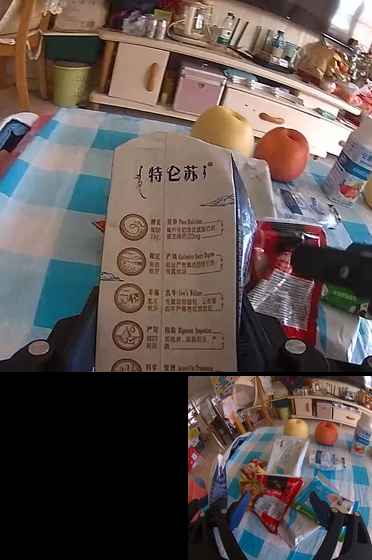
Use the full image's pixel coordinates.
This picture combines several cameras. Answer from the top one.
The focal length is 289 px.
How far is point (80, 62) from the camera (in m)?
1.283
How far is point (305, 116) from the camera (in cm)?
136.6
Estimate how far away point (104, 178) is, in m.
0.295
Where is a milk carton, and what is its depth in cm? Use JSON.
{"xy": [169, 287], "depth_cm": 9.8}
